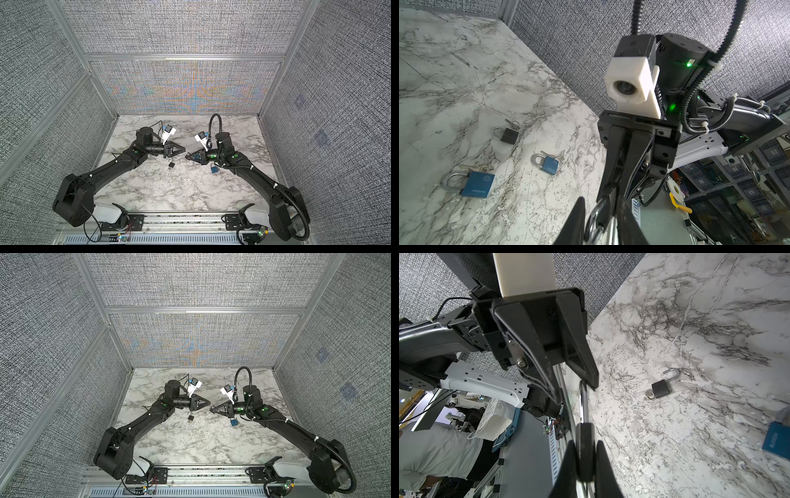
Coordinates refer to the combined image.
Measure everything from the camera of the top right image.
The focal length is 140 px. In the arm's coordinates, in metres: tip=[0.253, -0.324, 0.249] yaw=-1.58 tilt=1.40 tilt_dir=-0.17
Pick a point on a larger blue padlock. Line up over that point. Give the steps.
Larger blue padlock: pixel (477, 186)
Spot straight below the gripper: (599, 204)
Offset right in the picture ≈ -0.075 m
Offset up in the picture ≈ 0.078 m
Picture right, in the arm's axes = (cos(yaw), sin(yaw)) = (cos(-1.58), sin(-1.58)) = (-0.009, -1.000)
Picture up, in the arm's axes = (-sin(yaw), cos(yaw)) = (1.000, -0.009)
Move = offset right × picture right + offset up × picture up = -0.075 × (-0.009, -1.000) + 0.078 × (1.000, -0.009) = (0.079, 0.074) m
Target = tip + move = (0.253, -0.324) + (0.079, 0.074) = (0.332, -0.250) m
Length of the move = √(0.079² + 0.074²) = 0.108 m
Lined up before the move (within 0.02 m)? 0.108 ≥ 0.02, so no
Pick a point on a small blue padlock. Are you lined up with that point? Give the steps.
Small blue padlock: pixel (549, 166)
Spot straight below the gripper: (599, 204)
Offset right in the picture ≈ 0.034 m, ignoring height (the point only appears left of the landing spot because of the viewpoint)
Offset up in the picture ≈ 0.162 m
Picture right, in the arm's axes = (cos(yaw), sin(yaw)) = (cos(-1.58), sin(-1.58)) = (-0.009, -1.000)
Picture up, in the arm's axes = (-sin(yaw), cos(yaw)) = (1.000, -0.009)
Move = offset right × picture right + offset up × picture up = 0.034 × (-0.009, -1.000) + 0.162 × (1.000, -0.009) = (0.162, -0.035) m
Target = tip + move = (0.253, -0.324) + (0.162, -0.035) = (0.415, -0.359) m
Length of the move = √(0.162² + (-0.035)²) = 0.166 m
Lined up (within 0.02 m)? 0.166 ≥ 0.02, so no
